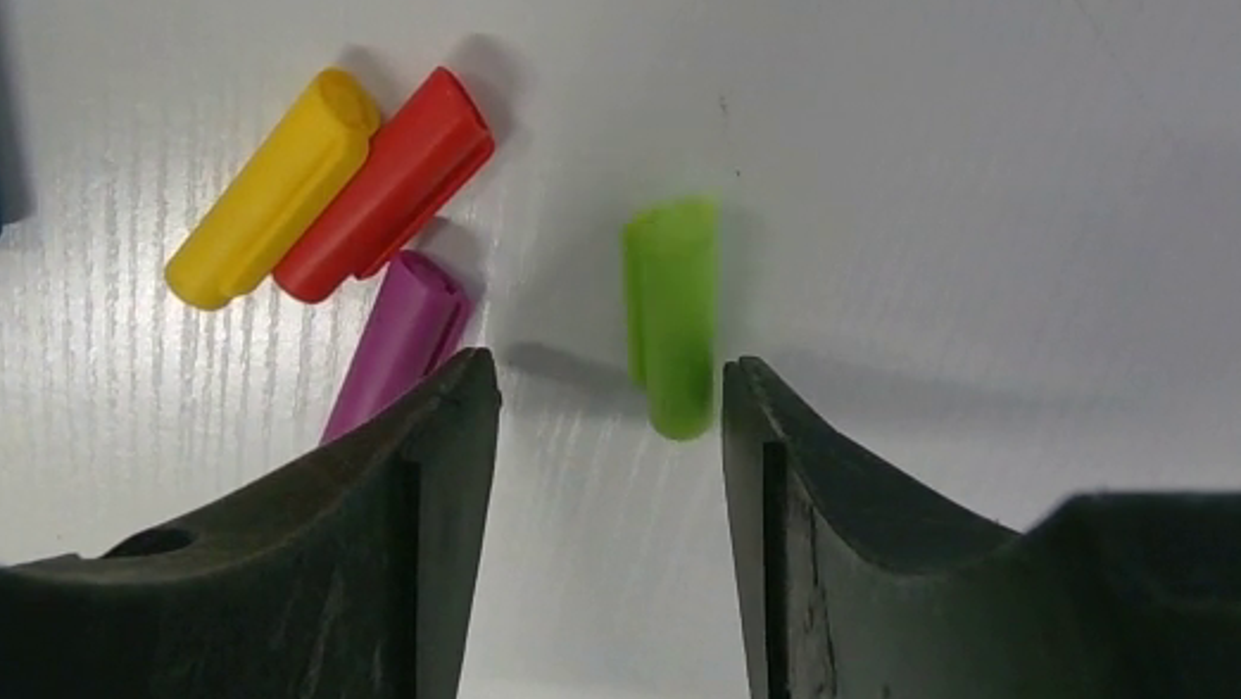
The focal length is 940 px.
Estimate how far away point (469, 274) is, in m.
0.152
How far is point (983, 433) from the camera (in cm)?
16.5
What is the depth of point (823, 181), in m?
0.147
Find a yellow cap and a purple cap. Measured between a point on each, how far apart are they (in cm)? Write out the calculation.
Yellow cap: at (312, 153), depth ≈ 13.4 cm
Purple cap: at (424, 307), depth ≈ 14.5 cm
Gap across the image ≈ 2.6 cm
Depth gap = 14.5 - 13.4 = 1.1 cm
Straight-line distance = √(gap across the image² + depth gap²) = √(2.6² + 1.1²) = 2.8 cm
